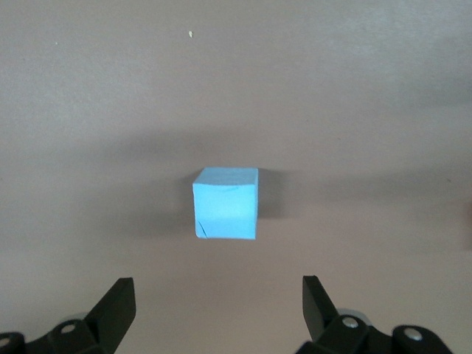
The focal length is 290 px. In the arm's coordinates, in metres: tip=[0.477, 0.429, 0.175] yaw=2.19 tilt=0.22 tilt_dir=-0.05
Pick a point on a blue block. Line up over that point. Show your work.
Blue block: pixel (225, 191)
Going straight down, the gripper lands at: (241, 206)
Offset right in the image ≈ -0.016 m
Offset up in the image ≈ 0.016 m
Image right, in the arm's axes = (cos(yaw), sin(yaw)) = (cos(2.19), sin(2.19)) = (-0.580, 0.814)
Image up, in the arm's axes = (-sin(yaw), cos(yaw)) = (-0.814, -0.580)
Move = offset right × image right + offset up × image up = -0.016 × (-0.580, 0.814) + 0.016 × (-0.814, -0.580) = (-0.004, -0.022) m
Target = tip + move = (0.477, 0.429) + (-0.004, -0.022) = (0.473, 0.407) m
Length of the move = √((-0.004)² + (-0.022)²) = 0.022 m
Lined up already (within 0.02 m)? 0.022 ≥ 0.02, so no
